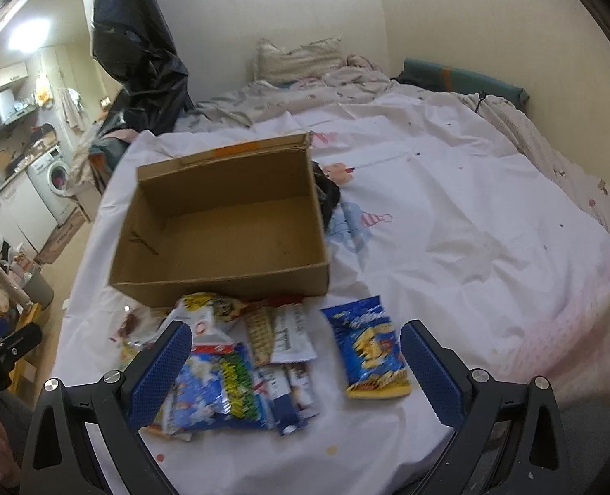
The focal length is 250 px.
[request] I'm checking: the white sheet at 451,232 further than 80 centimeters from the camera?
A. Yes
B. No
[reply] B
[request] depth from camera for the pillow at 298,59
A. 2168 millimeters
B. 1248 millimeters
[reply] B
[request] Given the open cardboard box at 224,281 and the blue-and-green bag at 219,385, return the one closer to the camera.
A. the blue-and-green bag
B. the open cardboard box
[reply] A
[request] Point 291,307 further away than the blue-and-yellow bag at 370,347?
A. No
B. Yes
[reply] B
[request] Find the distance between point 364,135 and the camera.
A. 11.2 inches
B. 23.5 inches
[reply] B
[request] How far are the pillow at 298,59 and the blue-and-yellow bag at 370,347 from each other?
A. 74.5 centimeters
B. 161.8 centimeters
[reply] B
